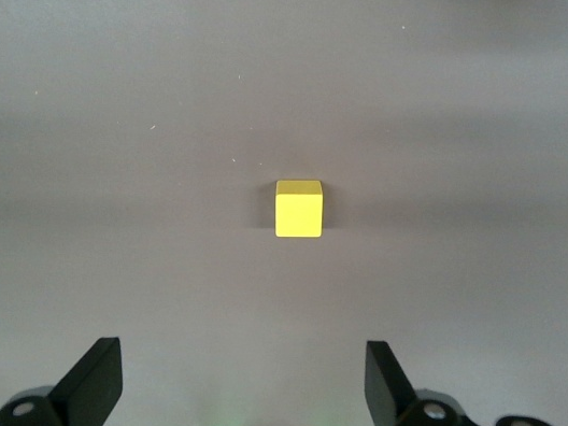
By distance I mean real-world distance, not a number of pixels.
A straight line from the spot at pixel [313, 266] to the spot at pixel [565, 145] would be 0.314 m long.
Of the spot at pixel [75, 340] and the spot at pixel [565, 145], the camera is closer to the spot at pixel [565, 145].
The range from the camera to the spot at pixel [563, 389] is 0.595 m.
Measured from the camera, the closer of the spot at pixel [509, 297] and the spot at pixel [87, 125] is the spot at pixel [87, 125].
